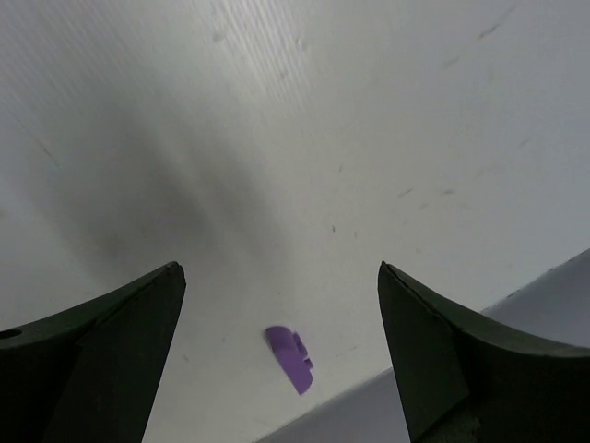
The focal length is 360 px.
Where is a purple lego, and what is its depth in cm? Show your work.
Position in the image: (288, 346)
Opposite edges: (276, 326), (309, 386)
Size in the image = sqrt((309 - 276)^2 + (386 - 326)^2) = 68 px
Physical size: about 6.4 cm
Depth = focal length * physical size / size in the image = 360 * 6.4 / 68 = 33.9 cm
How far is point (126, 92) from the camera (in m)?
0.227
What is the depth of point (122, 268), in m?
0.274
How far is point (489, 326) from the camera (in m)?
0.084
